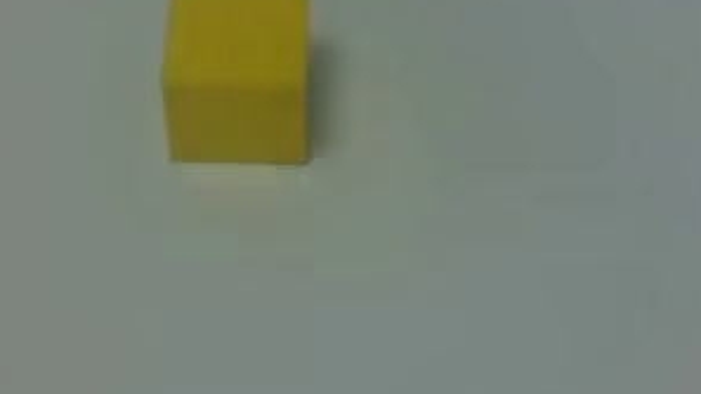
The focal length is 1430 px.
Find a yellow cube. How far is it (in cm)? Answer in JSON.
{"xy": [237, 27], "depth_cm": 39.7}
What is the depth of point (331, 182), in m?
0.411
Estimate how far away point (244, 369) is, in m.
0.374
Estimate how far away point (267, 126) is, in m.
0.401
